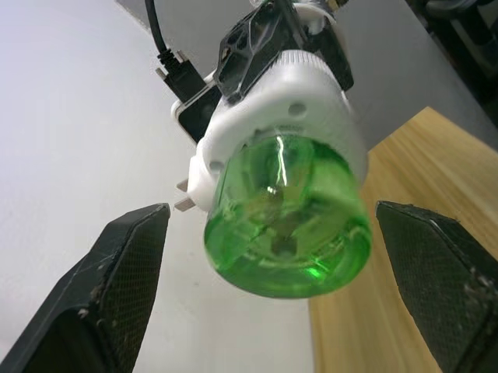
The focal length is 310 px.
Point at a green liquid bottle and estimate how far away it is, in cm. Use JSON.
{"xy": [288, 231], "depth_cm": 8.8}
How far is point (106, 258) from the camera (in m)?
0.066
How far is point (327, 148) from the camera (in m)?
0.098
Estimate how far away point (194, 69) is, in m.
0.185
